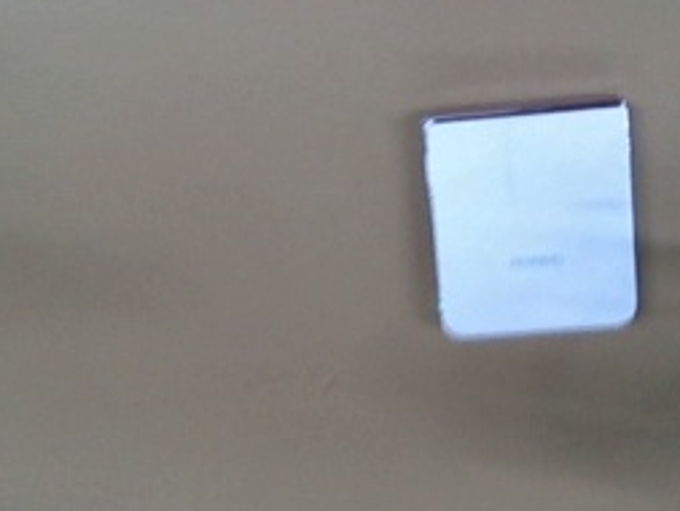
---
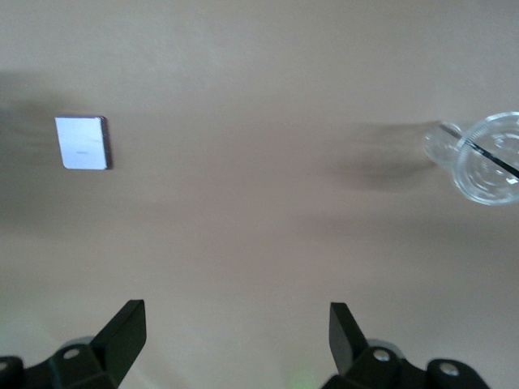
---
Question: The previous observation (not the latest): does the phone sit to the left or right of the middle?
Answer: right

